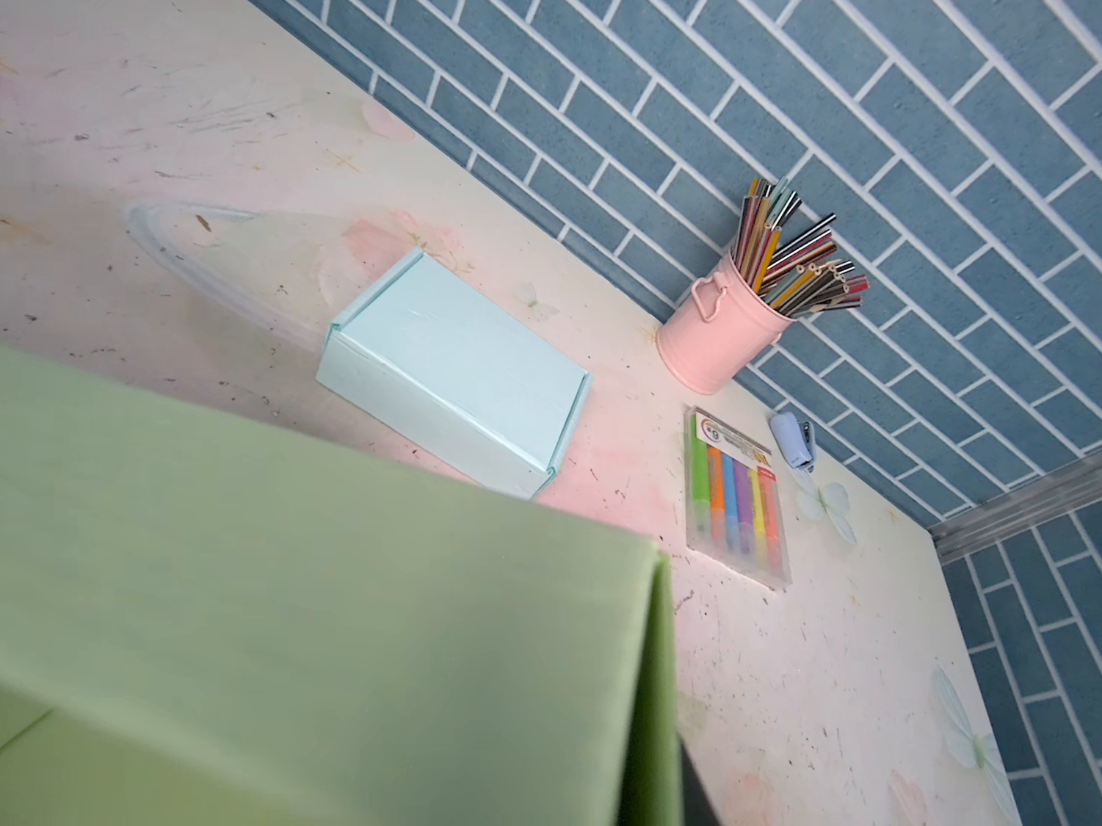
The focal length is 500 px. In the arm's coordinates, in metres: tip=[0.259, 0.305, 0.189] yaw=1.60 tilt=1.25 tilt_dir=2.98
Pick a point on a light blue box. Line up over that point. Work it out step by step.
Light blue box: pixel (432, 359)
Spot straight below the gripper: (364, 800)
Offset right in the image ~ -0.024 m (as if seen from straight overhead; perspective puts the point's pixel right of the landing spot)
Offset up in the image ~ 0.200 m
Image right, in the arm's axes = (cos(yaw), sin(yaw)) = (cos(1.60), sin(1.60)) = (-0.029, 1.000)
Image up, in the arm's axes = (-sin(yaw), cos(yaw)) = (-1.000, -0.029)
Move = offset right * image right + offset up * image up = -0.024 * (-0.029, 1.000) + 0.200 * (-1.000, -0.029) = (-0.199, -0.030) m
Target = tip + move = (0.259, 0.305) + (-0.199, -0.030) = (0.060, 0.275) m
Distance to move = sqrt((-0.199)**2 + (-0.030)**2) = 0.201 m
Lined up before moving (within 0.02 m)? 0.201 >= 0.02, so no
